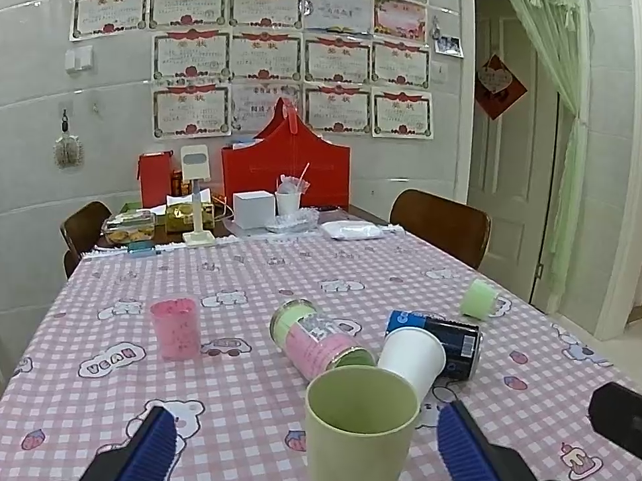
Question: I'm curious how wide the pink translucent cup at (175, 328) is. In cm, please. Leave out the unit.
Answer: 5.6

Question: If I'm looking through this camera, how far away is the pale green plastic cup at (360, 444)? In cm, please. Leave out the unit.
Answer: 24.2

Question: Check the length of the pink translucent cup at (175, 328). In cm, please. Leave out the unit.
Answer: 8.1

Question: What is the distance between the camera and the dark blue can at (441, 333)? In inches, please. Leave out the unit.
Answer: 17.5

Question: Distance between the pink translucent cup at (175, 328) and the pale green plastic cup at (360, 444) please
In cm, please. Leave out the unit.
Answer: 30.1

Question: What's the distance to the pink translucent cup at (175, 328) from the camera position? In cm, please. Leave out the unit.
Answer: 47.0

